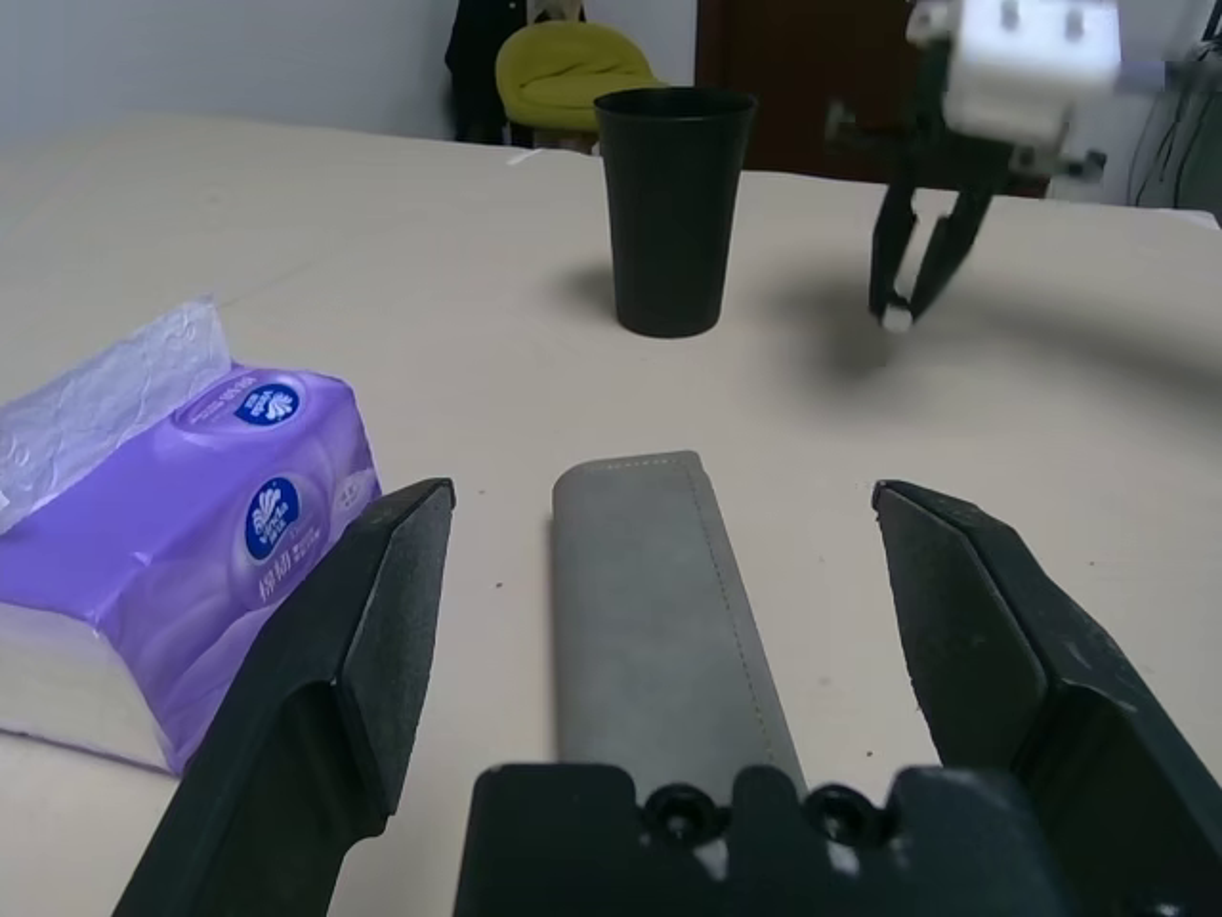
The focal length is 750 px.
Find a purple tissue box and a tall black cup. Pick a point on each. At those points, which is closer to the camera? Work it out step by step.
Purple tissue box: pixel (142, 581), depth ≈ 18.6 cm
Tall black cup: pixel (673, 142), depth ≈ 35.2 cm
Depths: 18.6 < 35.2
Closer: purple tissue box
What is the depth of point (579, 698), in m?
0.20
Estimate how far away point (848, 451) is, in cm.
33.0
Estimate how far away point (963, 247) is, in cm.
32.9
